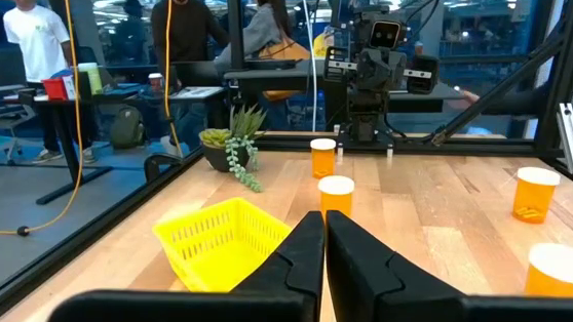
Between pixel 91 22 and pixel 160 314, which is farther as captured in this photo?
pixel 91 22

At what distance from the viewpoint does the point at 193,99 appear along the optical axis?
2.037m

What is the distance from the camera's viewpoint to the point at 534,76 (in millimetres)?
711

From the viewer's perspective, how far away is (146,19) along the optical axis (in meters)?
3.270

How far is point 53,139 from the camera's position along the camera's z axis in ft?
10.133

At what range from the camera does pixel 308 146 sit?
76.4 cm

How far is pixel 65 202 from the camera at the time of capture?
100.58 inches

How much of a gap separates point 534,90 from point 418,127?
1.270ft

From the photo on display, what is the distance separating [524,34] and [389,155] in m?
2.988

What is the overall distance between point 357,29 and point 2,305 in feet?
1.996

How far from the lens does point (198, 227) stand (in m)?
0.386

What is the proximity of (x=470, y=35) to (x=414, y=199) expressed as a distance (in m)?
2.982

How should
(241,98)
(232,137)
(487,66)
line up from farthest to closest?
(487,66) → (241,98) → (232,137)

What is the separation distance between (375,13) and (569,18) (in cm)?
34.3

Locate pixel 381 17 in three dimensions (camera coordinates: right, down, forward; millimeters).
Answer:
(157, -237, 554)

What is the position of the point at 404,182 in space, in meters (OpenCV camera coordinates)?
(0.208, 0.037, 0.587)

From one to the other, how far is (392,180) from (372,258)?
551 mm

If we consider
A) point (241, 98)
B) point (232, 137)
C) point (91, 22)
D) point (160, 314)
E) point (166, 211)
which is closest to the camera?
point (160, 314)

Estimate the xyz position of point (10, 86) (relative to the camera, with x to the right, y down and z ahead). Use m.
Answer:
(-2.308, -0.623, 2.768)

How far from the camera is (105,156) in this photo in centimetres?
349.5

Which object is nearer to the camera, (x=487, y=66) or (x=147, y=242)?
(x=147, y=242)

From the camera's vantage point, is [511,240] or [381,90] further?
[381,90]

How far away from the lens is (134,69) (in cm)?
343.5
